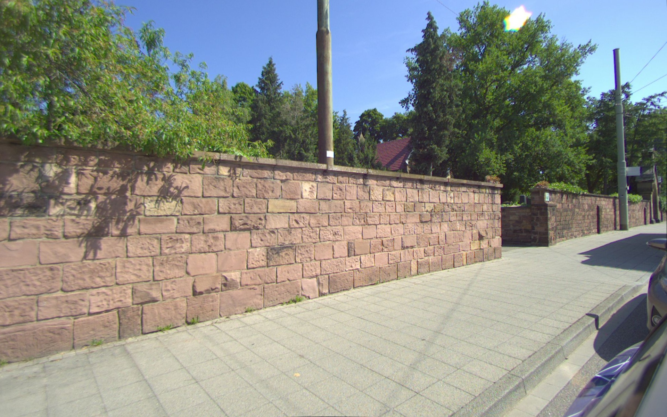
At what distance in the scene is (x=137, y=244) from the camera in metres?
3.62

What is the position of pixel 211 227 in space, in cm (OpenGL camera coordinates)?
(-141, -27, -413)

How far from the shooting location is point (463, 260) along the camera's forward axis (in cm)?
795

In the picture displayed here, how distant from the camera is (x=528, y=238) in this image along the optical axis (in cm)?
1341

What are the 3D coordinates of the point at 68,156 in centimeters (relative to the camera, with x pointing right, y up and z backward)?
(-247, 44, -327)

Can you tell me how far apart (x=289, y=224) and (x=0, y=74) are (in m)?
3.22

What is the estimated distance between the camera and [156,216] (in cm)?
375

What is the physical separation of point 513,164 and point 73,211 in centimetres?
3123

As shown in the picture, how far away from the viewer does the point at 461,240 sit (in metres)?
7.95

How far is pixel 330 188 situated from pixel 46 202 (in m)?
3.45

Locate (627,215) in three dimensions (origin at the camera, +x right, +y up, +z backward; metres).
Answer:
(17.39, -0.64, -20.07)

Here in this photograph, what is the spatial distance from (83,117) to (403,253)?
17.2 ft

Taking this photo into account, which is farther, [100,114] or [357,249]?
[357,249]

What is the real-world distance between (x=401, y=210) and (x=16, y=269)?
542 cm

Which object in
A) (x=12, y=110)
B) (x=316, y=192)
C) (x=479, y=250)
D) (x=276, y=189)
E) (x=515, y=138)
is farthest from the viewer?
(x=515, y=138)

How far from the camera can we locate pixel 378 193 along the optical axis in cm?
614

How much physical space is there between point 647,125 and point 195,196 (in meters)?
46.8

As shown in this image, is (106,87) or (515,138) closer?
(106,87)

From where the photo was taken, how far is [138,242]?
3615mm

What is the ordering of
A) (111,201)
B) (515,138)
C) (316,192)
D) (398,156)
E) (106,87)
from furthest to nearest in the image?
(398,156) > (515,138) > (316,192) > (111,201) > (106,87)

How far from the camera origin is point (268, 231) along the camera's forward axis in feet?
15.3

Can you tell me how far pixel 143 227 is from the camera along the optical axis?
144 inches
